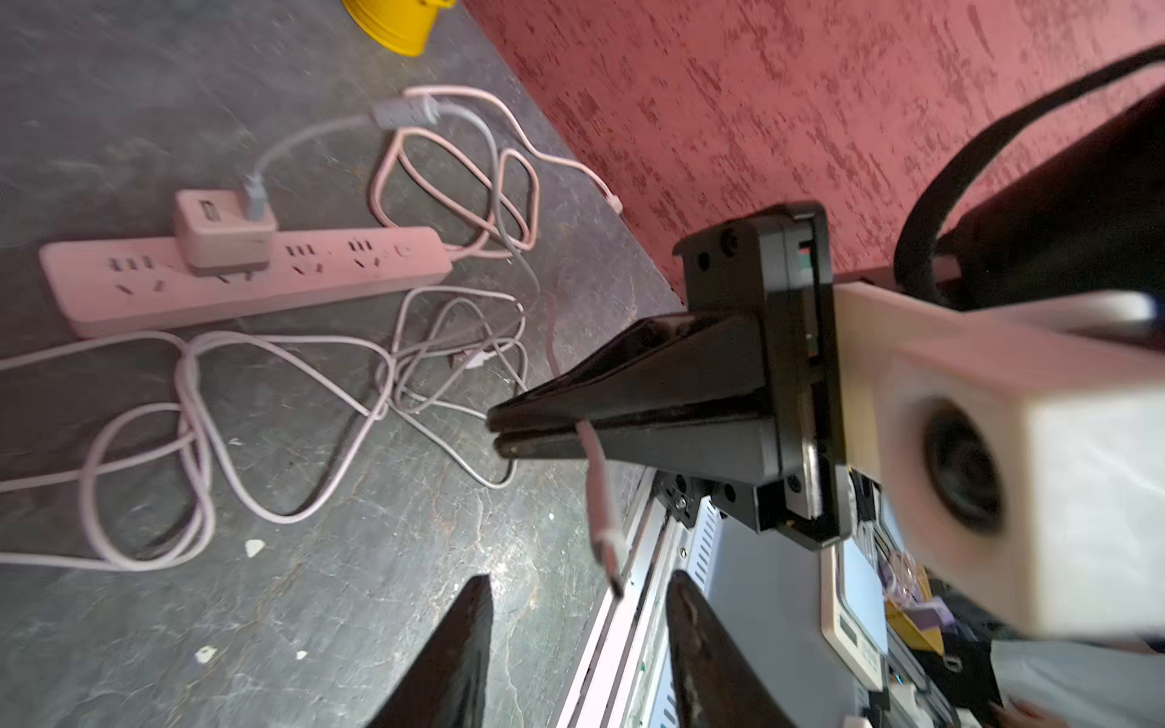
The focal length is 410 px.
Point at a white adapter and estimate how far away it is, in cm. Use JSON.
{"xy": [224, 244], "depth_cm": 22.9}
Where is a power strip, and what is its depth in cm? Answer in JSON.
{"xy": [123, 284], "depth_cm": 22.1}
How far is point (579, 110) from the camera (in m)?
0.691
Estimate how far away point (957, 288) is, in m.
0.140
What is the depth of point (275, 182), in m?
0.324
